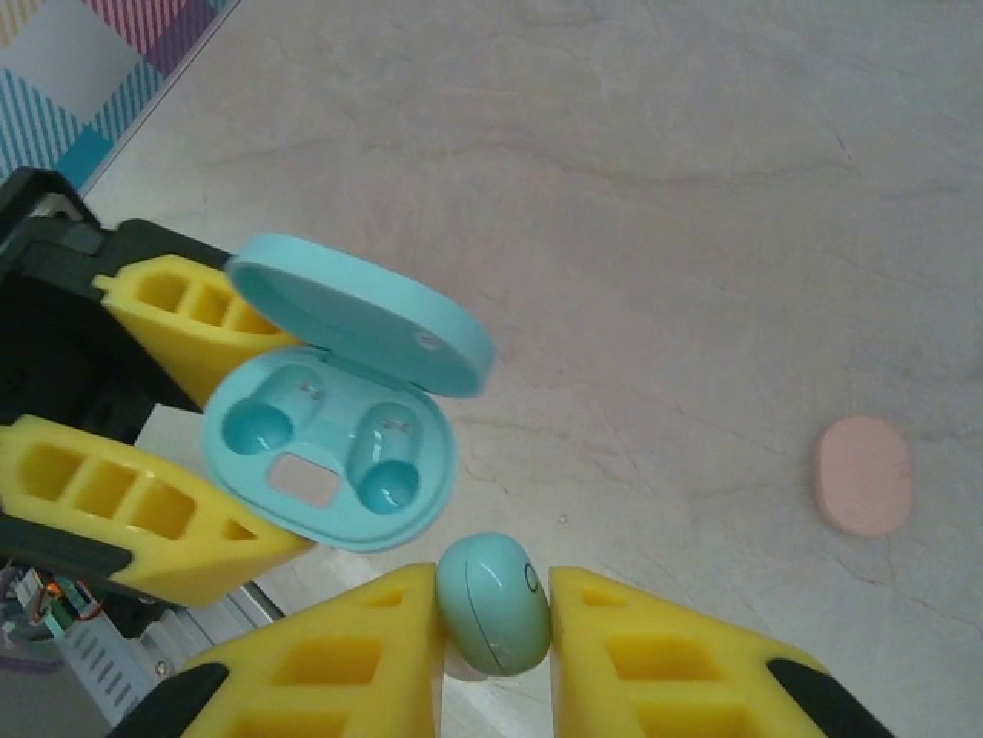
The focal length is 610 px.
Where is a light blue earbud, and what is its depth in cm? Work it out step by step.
Position in the image: (495, 600)
Endpoints: (461, 538), (526, 669)
Size in the image = sqrt((526 - 461)^2 + (669 - 538)^2) = 146 px
Actual size ≈ 2.0 cm
Distance = focal length * actual size / size in the image = 610 * 2.0 / 146 = 8.4 cm
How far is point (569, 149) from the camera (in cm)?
41.7
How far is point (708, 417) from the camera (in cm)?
34.8
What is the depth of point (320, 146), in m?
0.481
